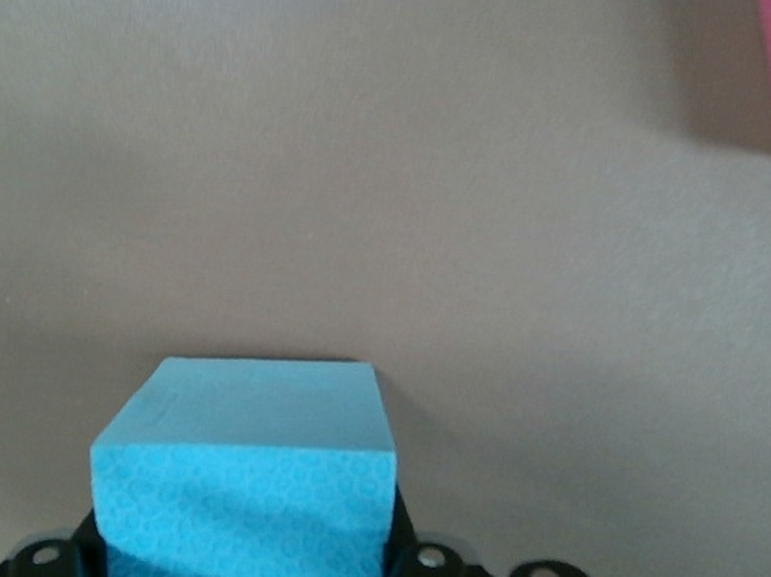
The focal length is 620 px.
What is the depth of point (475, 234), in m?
0.174
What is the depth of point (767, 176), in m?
0.170
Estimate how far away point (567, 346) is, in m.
0.177
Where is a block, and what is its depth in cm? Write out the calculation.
Location: (245, 472)
Edges: (95, 506), (392, 506)
Size in the image = 392 - 95 = 297 px
True size ≈ 5.7 cm
Distance = focal length · true size / size in the image = 620 · 5.7 / 297 = 11.9 cm
